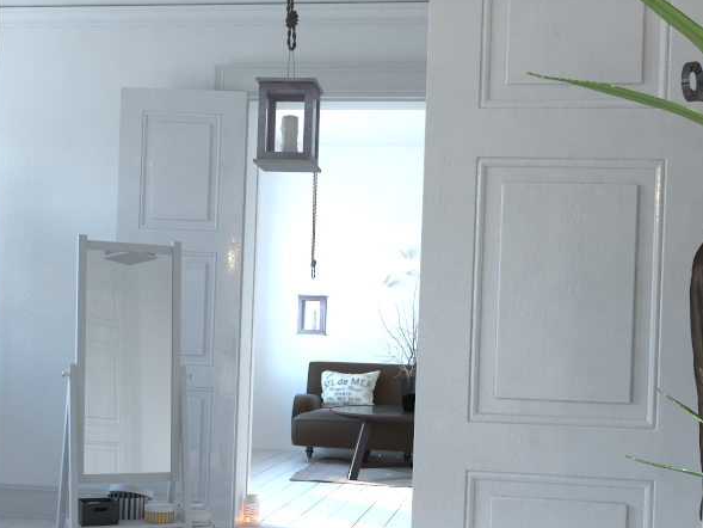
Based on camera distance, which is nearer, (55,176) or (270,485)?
(55,176)

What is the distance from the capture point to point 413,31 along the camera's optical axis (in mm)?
5681

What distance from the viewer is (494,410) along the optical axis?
2404 mm

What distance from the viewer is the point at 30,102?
6.01 metres

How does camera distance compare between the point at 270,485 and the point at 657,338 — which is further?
the point at 270,485

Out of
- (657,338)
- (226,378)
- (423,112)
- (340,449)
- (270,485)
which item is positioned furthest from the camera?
(340,449)

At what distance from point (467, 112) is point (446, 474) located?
832mm

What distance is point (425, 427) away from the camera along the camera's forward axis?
95.2 inches

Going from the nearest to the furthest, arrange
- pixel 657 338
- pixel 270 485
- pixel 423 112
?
pixel 657 338 < pixel 270 485 < pixel 423 112

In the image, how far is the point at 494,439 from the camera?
7.84 feet

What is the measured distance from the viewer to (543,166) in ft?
7.96

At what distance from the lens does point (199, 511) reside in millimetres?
4938

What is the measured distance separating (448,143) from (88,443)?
116 inches

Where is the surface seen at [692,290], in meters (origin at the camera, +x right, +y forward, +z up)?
(0.67, 2.06, -0.05)

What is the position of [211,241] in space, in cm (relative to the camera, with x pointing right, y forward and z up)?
(-74, 566, 11)

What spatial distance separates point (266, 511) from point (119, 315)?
189 cm

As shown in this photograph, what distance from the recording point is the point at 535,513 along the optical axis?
2.36 metres

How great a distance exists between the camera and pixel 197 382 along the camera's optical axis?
5608mm

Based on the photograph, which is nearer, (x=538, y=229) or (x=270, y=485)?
(x=538, y=229)

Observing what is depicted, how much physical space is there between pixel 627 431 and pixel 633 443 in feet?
0.10

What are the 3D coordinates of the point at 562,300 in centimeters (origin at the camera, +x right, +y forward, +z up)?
(48, 239, -8)

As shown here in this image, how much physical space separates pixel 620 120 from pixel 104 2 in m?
4.08

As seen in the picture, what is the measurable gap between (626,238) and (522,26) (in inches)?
21.1
